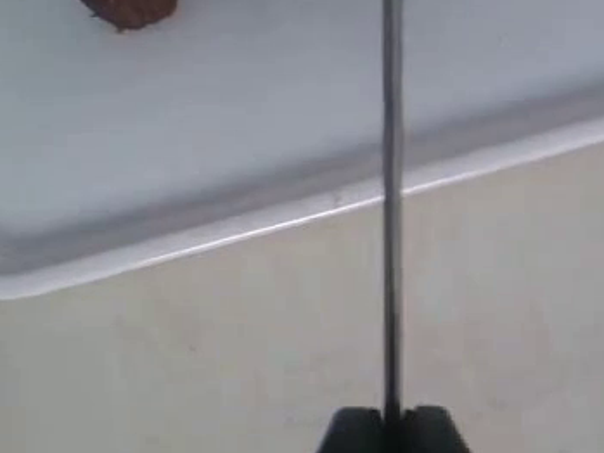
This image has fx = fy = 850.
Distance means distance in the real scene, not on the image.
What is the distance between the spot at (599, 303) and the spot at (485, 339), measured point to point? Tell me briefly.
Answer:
3.2 centimetres or so.
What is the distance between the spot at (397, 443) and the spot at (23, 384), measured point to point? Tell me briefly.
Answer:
16.2 centimetres or so.
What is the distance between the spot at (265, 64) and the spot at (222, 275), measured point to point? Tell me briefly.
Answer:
6.4 centimetres or so.
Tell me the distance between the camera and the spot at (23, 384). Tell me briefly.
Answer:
About 23.9 centimetres.
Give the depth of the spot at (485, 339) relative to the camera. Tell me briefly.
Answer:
22.1 centimetres, roughly.
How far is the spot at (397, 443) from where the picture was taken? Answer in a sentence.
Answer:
That's 10.3 centimetres.
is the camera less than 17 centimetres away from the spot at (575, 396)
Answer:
No.
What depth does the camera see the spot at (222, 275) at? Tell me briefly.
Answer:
Around 23.8 centimetres.
